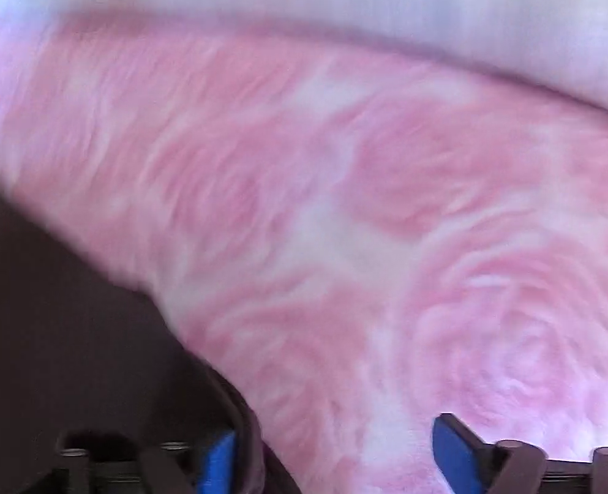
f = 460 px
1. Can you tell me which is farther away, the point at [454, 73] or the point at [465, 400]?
It's the point at [454, 73].
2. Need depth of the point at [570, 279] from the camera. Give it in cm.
Approximately 23.0 centimeters.
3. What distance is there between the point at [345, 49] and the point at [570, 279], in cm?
~26.9 centimeters
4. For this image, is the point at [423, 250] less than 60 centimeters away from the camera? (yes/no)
Yes
